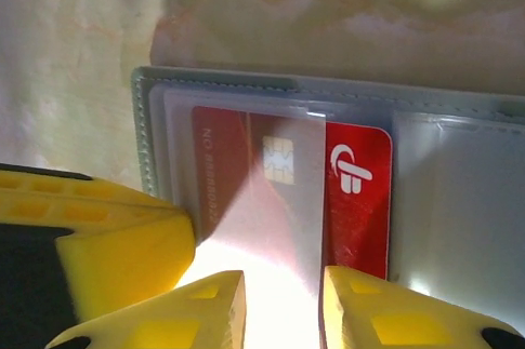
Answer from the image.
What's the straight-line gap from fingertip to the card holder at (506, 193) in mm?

Approx. 49 millimetres.

